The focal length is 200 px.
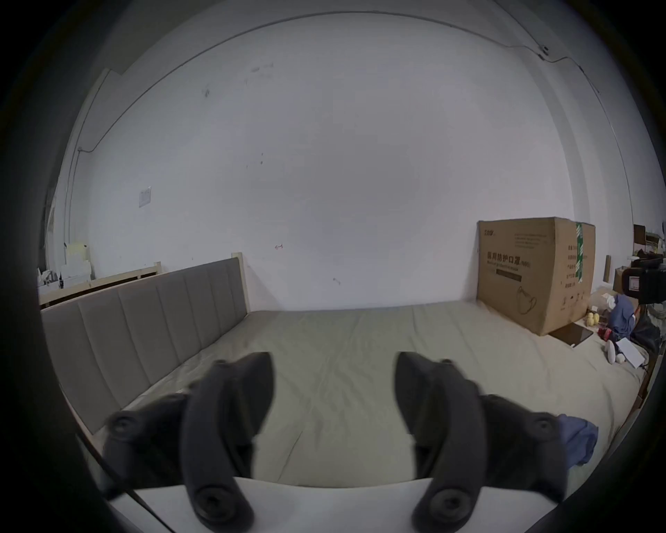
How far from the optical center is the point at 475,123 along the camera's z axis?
0.89 m

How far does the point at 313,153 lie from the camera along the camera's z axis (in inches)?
41.05

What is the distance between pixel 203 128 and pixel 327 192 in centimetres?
118.5

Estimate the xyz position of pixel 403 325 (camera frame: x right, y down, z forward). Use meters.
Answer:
(0.328, 0.272, 0.855)

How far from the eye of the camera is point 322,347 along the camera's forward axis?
0.73m

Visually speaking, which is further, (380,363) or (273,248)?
(273,248)

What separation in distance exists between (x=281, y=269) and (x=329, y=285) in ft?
1.01

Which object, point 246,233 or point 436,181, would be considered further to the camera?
point 246,233

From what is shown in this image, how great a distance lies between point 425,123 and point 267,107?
1.05 meters

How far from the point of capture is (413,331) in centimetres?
78.0

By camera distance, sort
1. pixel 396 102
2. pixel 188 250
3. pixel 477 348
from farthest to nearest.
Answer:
pixel 188 250 → pixel 396 102 → pixel 477 348

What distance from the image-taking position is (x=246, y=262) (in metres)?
1.18

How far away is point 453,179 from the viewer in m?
0.99

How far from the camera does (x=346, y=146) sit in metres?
1.02

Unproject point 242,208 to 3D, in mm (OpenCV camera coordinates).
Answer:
(-576, -370, 1127)

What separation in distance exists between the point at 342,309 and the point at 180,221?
1355mm

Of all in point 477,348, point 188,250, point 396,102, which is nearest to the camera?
point 477,348

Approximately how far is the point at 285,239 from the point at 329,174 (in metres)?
0.46

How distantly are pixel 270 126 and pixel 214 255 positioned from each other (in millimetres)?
944

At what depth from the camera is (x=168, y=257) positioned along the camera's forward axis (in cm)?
122.7

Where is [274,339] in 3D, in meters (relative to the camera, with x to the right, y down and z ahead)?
(-0.262, 0.320, 0.806)

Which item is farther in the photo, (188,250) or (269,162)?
(188,250)

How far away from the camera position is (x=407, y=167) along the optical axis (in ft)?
3.32
